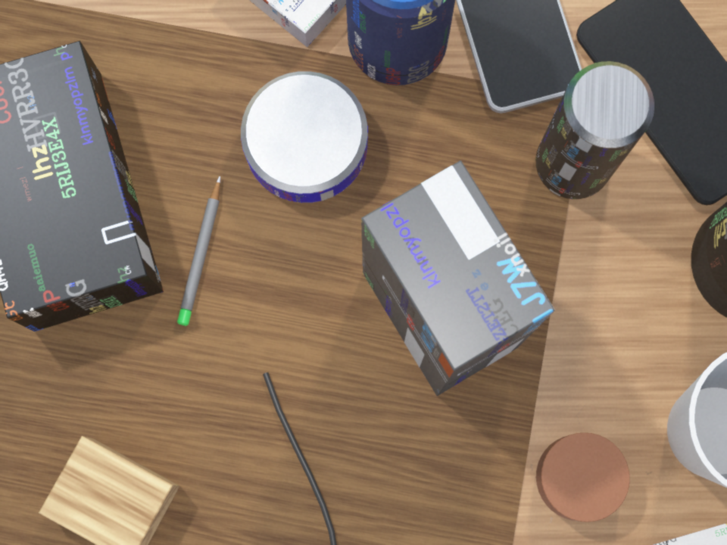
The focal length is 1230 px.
1. Given 16 inches, is the block near (x=108, y=496) nearer the camera than that? Write 1 for yes and 0 for no.
0
2. How far away does the can near (x=304, y=136) sit from the point where this was shot? Answer in a sentence.
Looking through the camera, the can near (x=304, y=136) is about 32.1 inches away.
3. What's the camera's distance to the box near (x=66, y=195)? Answer in a sentence.
The range from the camera to the box near (x=66, y=195) is 30.6 inches.
4. what depth is the surface at (x=383, y=516) at
Answer in a sentence.
The surface at (x=383, y=516) lies at roughly 31.7 inches from the camera.
5. Estimate how far from the lens the surface at (x=88, y=217) is. Answer in a sentence.
The range from the camera to the surface at (x=88, y=217) is 30.5 inches.
